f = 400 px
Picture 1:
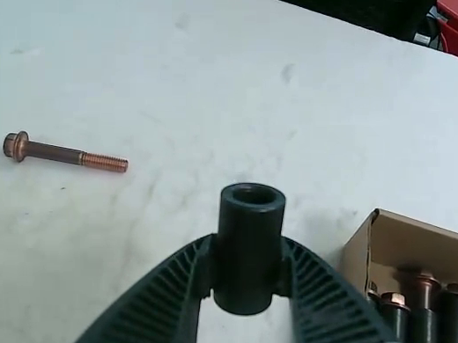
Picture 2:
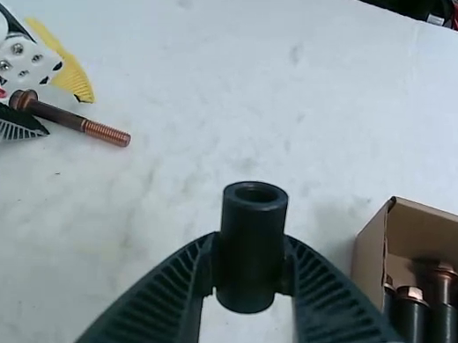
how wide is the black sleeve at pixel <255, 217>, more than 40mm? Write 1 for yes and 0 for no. 0
